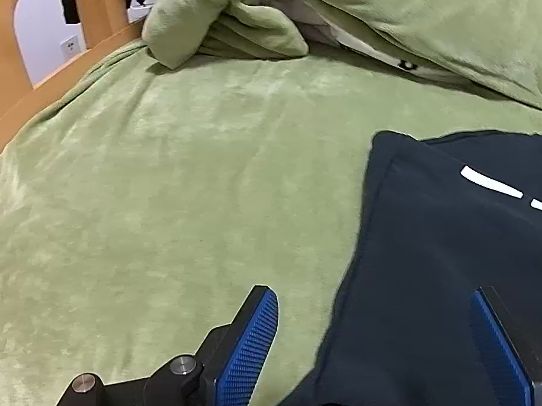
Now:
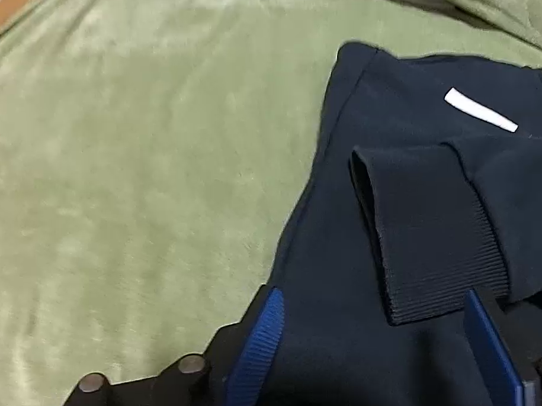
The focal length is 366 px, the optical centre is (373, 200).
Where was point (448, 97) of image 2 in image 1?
[463, 173]
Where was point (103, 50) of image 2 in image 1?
[166, 133]
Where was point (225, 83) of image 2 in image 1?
[280, 169]
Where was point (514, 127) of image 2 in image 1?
[520, 194]
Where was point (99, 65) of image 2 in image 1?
[164, 147]
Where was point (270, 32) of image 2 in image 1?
[313, 120]
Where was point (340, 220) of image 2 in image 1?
[380, 281]
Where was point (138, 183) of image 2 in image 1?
[216, 253]
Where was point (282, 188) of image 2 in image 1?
[334, 257]
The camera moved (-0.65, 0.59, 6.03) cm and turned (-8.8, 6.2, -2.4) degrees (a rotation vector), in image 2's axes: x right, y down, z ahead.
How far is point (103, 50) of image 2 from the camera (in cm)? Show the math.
Same point in image 1: (166, 133)
Lens distortion: too large to triangulate
Estimated depth ≈ 26.3 cm
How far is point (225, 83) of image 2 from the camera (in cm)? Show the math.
Same point in image 1: (280, 169)
Lens distortion: too large to triangulate
Estimated depth ≈ 25.2 cm
